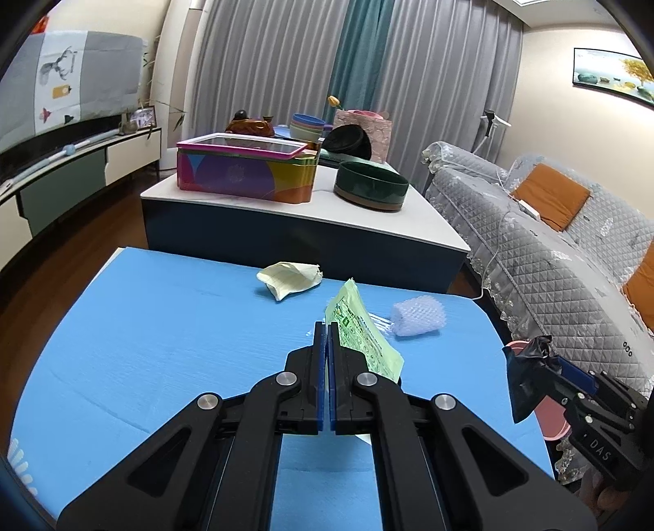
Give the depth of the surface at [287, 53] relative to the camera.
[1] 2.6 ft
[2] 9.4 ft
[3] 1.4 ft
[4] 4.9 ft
[4]
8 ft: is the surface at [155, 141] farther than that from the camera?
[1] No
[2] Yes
[1]
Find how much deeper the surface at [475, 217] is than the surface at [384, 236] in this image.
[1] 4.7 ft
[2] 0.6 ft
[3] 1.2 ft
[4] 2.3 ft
[4]
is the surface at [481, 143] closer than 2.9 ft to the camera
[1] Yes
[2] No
[2]
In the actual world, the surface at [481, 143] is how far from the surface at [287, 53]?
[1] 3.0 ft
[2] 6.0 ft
[2]
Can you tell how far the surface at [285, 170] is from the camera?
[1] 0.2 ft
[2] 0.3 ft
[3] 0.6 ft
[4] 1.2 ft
[4]
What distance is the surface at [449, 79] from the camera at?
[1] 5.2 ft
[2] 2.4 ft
[1]
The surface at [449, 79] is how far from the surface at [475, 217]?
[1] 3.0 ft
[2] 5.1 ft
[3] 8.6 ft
[2]
